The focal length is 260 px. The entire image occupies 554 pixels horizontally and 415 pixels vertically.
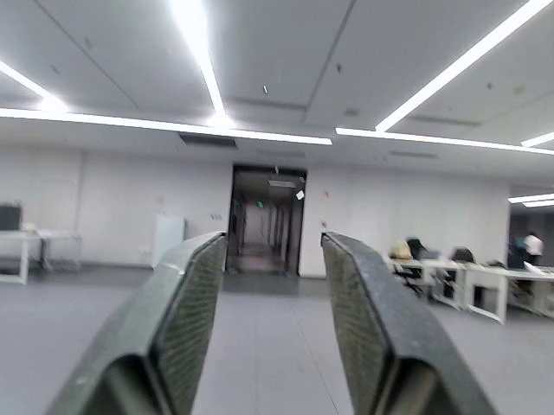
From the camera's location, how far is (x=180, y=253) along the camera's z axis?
2.89 inches

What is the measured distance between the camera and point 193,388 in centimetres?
7.0

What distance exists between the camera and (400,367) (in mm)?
52

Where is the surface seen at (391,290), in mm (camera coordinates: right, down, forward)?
(28, 16, 63)

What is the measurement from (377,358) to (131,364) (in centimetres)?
5.1

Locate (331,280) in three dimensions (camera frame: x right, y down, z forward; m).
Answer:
(0.018, 0.019, 0.085)

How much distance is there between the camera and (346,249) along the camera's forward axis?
75 millimetres

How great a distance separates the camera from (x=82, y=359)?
0.050 meters

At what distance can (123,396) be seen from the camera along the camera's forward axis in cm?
5.1

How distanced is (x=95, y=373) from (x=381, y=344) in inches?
2.19

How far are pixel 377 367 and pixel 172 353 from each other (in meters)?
0.045

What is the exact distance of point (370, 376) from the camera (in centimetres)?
6.0

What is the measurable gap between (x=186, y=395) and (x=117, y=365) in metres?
0.024

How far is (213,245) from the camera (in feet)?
0.266

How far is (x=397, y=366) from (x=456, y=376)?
0.010 m

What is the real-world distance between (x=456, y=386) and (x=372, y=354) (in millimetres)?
16

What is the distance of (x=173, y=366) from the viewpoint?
0.059 meters

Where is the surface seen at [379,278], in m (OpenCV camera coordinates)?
(0.026, 0.014, 0.066)
